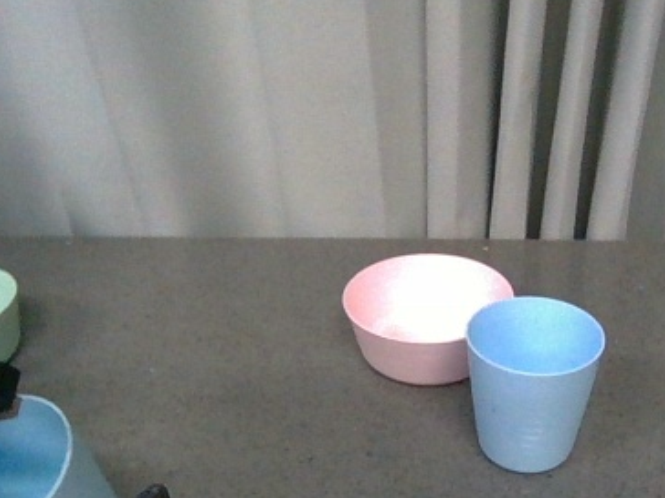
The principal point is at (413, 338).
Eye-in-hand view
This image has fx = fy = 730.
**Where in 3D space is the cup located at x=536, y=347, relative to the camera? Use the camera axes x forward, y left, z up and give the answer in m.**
0.442, -0.074, -0.005

